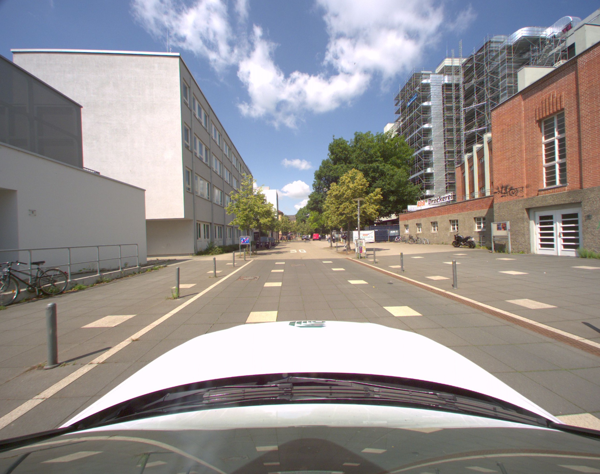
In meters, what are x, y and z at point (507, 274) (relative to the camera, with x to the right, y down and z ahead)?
(6.92, 1.29, 7.65)

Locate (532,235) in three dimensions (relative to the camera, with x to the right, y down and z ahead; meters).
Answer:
(12.59, -0.02, 12.39)

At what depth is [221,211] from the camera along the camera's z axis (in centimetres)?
2791

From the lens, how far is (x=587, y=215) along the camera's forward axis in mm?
9847

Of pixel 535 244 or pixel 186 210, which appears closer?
pixel 535 244

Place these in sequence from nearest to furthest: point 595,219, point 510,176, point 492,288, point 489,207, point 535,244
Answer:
1. point 492,288
2. point 595,219
3. point 535,244
4. point 510,176
5. point 489,207

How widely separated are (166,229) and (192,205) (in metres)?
2.98

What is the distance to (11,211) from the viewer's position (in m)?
7.15

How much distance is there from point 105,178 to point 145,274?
515 cm

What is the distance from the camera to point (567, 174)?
34.9 ft

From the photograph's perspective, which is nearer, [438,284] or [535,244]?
[438,284]

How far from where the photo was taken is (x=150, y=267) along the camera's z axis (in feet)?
34.6

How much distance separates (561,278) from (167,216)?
21.6 meters

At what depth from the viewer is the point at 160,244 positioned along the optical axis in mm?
19338

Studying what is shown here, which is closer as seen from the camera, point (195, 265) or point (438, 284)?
point (438, 284)

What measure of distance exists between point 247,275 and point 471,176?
3249 cm

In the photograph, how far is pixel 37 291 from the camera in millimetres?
5774

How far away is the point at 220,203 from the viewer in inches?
1087

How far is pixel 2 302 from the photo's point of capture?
5.10 m

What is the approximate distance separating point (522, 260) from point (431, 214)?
16003 mm

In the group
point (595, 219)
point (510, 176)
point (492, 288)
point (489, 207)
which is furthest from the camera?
point (489, 207)

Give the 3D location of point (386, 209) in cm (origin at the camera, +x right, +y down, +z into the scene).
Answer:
(1386, -436, 3785)

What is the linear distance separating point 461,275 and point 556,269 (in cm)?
361
